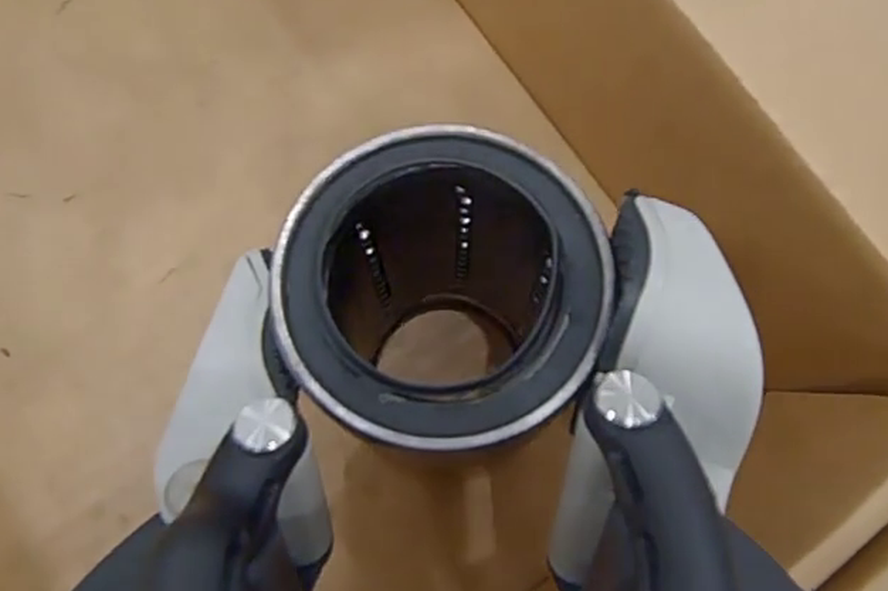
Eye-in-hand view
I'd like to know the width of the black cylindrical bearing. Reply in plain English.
5.2 cm wide.
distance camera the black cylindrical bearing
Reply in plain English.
The depth is 9.8 cm.
